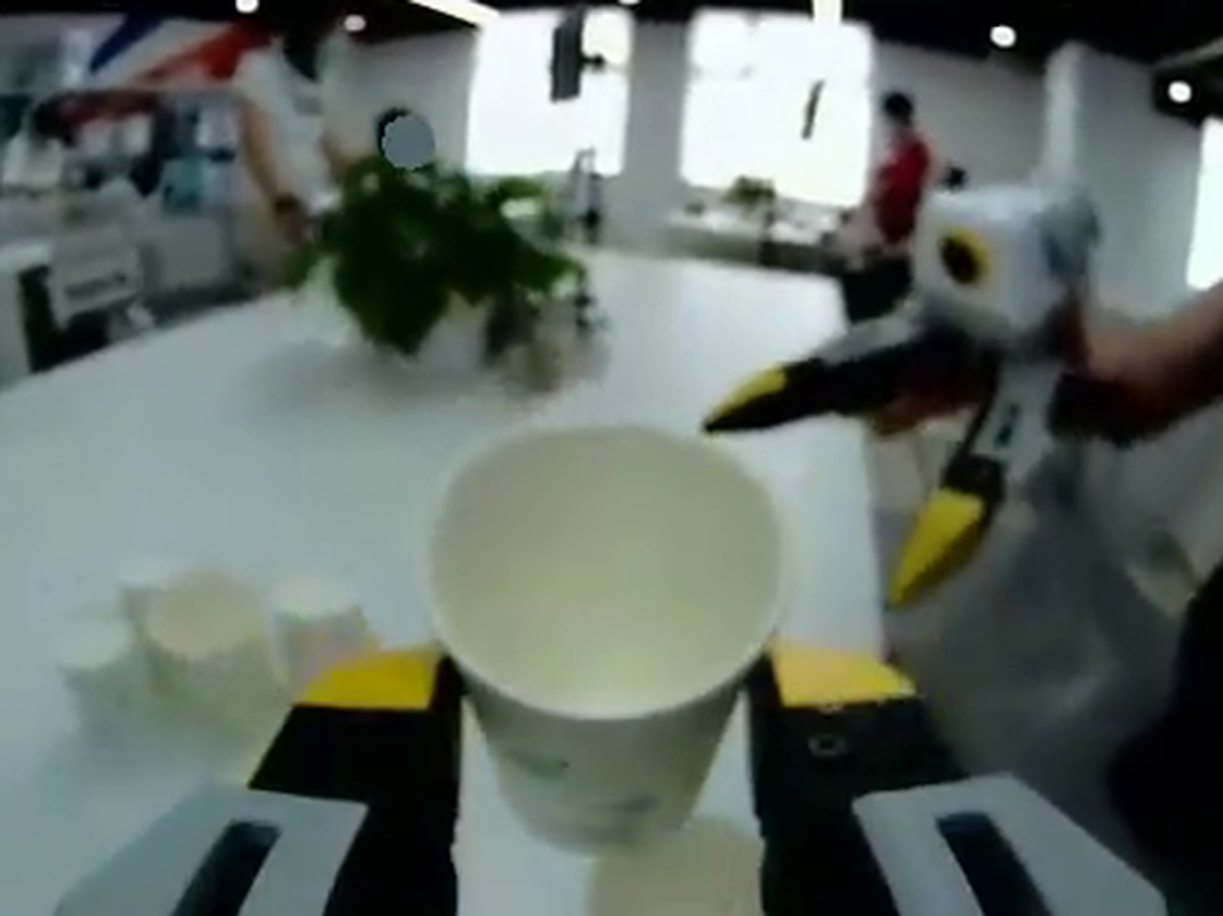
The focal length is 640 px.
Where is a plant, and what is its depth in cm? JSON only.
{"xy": [413, 243], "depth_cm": 70.8}
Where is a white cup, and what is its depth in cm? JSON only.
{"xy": [320, 628], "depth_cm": 29.6}
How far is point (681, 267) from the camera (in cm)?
190.4
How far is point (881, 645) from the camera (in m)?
0.408
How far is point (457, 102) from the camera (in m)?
5.615
